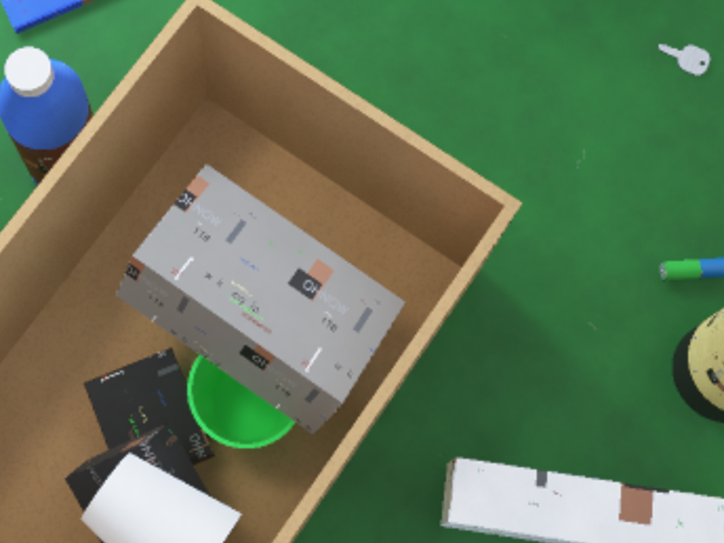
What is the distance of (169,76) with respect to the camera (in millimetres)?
922

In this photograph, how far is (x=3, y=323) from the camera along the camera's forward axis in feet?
3.03

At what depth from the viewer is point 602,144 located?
105.8cm

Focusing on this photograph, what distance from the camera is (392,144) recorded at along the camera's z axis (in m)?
0.89

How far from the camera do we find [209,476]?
38.15 inches

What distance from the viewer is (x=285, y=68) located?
0.88 metres

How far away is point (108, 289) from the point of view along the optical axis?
1.00 m

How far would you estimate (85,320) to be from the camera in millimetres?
990

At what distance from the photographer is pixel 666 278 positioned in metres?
1.02
